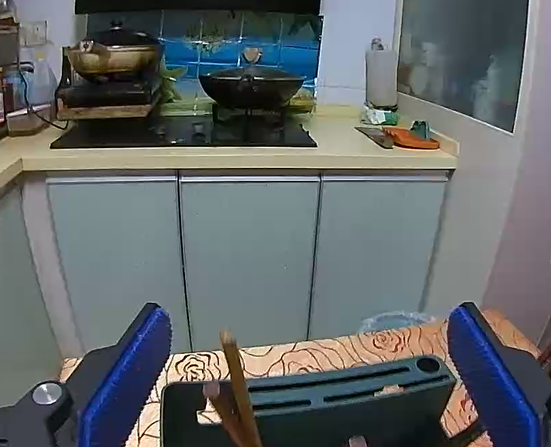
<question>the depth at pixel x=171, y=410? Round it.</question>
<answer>11 inches</answer>
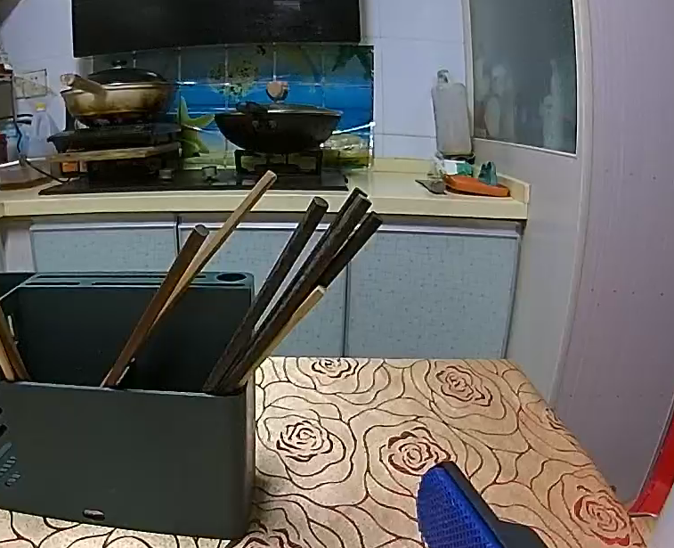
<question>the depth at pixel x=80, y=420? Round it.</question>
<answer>12 inches</answer>
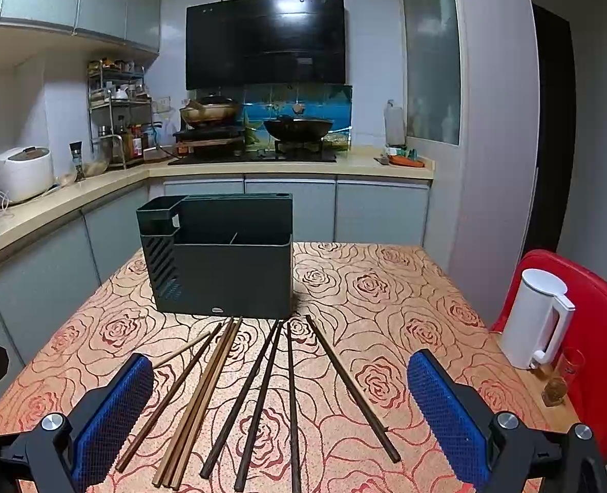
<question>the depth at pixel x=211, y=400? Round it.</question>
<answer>12 inches</answer>
